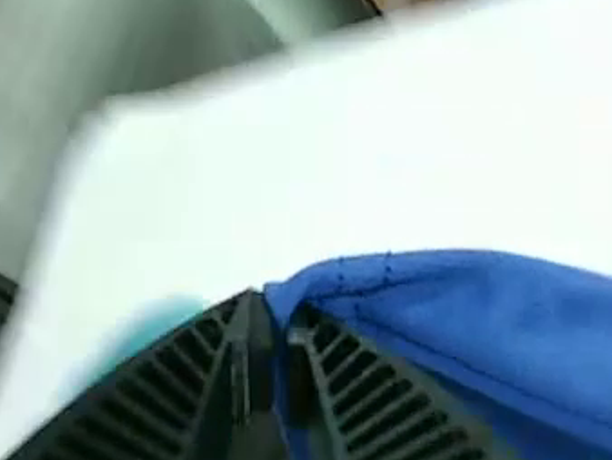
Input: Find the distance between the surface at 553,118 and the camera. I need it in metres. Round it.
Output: 0.48 metres.
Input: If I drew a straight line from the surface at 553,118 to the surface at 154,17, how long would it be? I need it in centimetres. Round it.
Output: 66 centimetres.
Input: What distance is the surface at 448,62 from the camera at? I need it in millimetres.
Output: 544 millimetres.
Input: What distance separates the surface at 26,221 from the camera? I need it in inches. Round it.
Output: 29 inches.
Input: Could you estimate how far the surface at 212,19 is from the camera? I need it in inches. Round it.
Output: 44 inches.
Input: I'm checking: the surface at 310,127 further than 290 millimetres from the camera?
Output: Yep.
